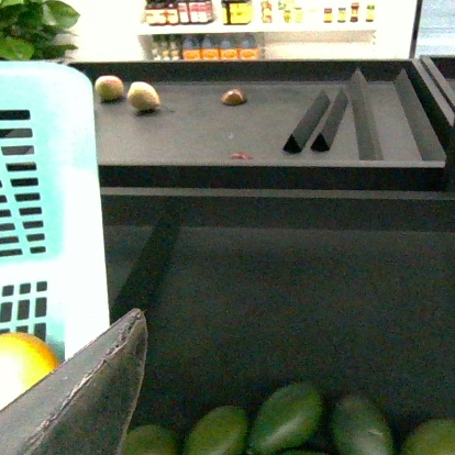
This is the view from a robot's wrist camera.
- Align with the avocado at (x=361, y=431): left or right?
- right
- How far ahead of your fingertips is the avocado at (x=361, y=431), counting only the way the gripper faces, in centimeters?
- approx. 19.6 cm
